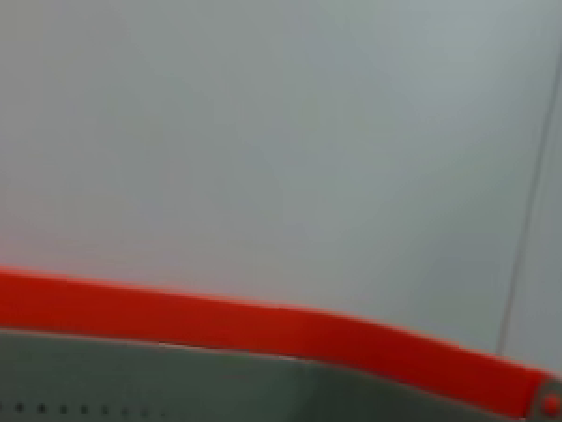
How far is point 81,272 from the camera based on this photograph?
488mm

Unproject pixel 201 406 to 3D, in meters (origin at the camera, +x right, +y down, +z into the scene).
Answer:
(-0.036, 0.089, 0.518)

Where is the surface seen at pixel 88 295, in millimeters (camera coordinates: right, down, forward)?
(-81, 36, 478)

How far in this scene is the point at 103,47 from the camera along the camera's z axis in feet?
1.58

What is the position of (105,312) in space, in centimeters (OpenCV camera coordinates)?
(-7.5, 4.3, 48.5)

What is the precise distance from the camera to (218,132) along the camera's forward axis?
0.53 metres

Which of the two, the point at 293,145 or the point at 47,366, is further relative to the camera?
the point at 293,145

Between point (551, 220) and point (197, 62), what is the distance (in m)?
0.31

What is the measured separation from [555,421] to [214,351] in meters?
0.15

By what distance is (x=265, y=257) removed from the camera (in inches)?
22.08

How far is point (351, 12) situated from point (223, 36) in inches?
3.31

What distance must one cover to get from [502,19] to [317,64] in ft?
0.49

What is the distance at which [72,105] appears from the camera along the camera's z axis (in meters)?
0.47

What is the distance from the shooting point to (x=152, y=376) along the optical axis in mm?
501

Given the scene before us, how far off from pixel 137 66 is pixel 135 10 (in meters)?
0.02

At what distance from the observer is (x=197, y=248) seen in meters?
0.53

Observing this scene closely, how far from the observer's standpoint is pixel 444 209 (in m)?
0.65

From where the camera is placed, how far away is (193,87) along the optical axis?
516 mm

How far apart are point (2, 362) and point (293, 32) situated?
0.21 m
